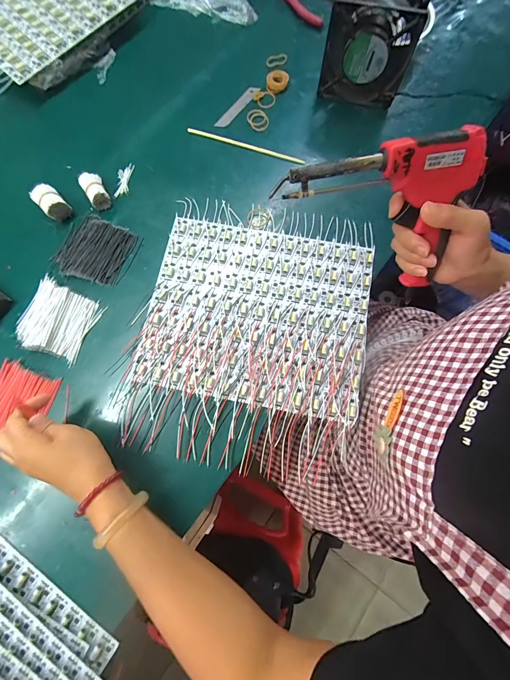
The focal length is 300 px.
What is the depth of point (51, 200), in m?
0.42
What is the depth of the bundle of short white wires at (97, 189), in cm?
44.1
